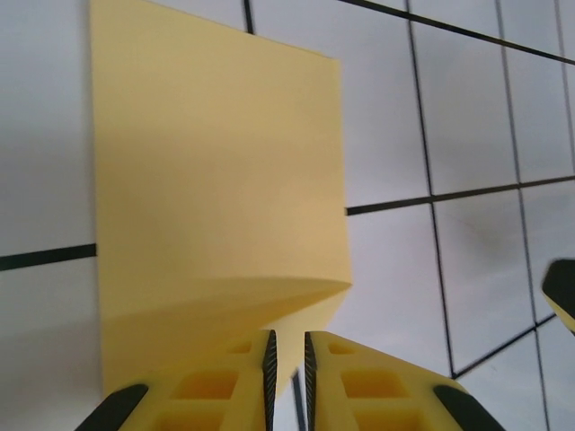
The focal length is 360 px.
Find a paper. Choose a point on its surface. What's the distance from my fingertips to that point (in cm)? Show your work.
Where the fingertips would meet: pixel (291, 346), depth ≈ 9.4 cm
Paper: pixel (216, 180), depth ≈ 12.8 cm
Forward = object depth - fingertip depth = 12.8 - 9.4 = 3.4 cm
Right of the fingertips ≈ -2.7 cm
Down from the fingertips ≈ -4.8 cm
Total distance = √(forward² + right² + down²) = √(3.4² + (-2.7)² + (-4.8)²) = 6.5 cm
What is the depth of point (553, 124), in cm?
28.1
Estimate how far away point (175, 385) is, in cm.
6.4
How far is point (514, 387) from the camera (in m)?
0.229
